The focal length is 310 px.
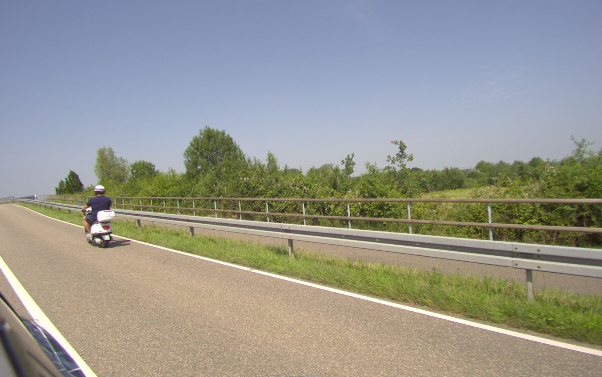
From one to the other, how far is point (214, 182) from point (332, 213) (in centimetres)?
897

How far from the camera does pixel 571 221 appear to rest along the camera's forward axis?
701 cm

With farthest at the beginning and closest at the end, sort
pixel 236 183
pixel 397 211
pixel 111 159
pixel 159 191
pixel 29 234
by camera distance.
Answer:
pixel 111 159 → pixel 159 191 → pixel 236 183 → pixel 29 234 → pixel 397 211

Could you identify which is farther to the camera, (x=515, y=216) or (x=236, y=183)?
(x=236, y=183)

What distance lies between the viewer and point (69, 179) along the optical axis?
60.7m

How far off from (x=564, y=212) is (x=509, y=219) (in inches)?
42.2

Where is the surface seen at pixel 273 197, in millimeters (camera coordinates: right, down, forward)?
(-983, 423, 13635)

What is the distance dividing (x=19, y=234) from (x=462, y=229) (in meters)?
15.6

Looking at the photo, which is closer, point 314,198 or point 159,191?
point 314,198

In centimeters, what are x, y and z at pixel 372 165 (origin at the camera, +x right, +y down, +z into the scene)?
(257, -72, 1052)

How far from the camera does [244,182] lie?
49.1ft

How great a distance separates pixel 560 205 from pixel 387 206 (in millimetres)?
4182

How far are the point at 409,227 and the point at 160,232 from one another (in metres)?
8.63

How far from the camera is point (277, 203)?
13.3 metres

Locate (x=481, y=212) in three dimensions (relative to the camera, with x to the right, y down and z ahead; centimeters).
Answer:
(490, 64, 827)

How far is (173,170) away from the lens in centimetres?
2266

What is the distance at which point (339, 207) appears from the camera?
37.8ft

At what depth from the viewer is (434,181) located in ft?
35.9

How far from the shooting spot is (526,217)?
757 centimetres

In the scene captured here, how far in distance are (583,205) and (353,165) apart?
7224mm

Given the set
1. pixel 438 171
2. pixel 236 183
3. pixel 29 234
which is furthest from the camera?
pixel 236 183

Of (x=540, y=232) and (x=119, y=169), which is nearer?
(x=540, y=232)

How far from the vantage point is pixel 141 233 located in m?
10.4
